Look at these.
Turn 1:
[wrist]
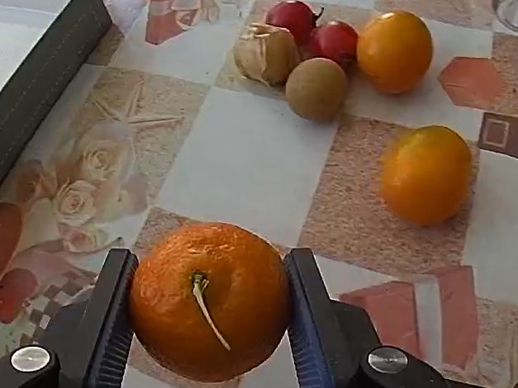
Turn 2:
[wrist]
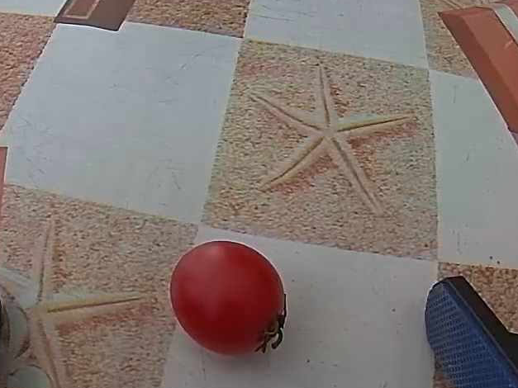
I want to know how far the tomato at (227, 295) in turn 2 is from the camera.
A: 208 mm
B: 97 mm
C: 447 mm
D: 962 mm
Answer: B
